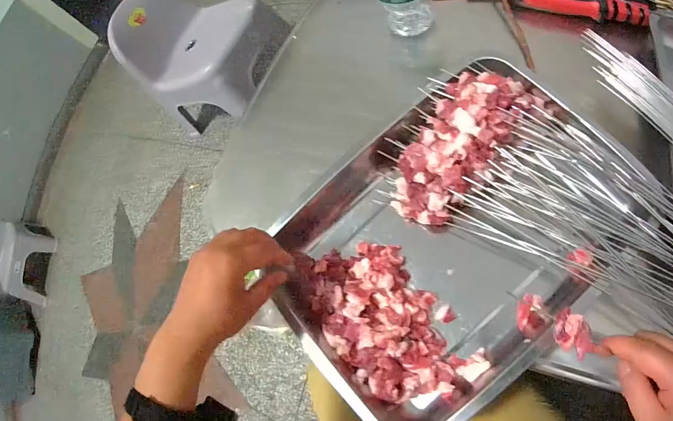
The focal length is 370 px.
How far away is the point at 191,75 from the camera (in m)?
1.100

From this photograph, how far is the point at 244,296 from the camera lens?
0.280 meters

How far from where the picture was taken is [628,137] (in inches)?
12.74

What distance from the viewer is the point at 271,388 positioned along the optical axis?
0.918 m

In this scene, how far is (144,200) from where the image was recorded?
4.440ft

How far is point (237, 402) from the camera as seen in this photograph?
35.46 inches

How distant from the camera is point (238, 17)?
97.9 cm

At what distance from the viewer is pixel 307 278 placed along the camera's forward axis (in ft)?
1.247
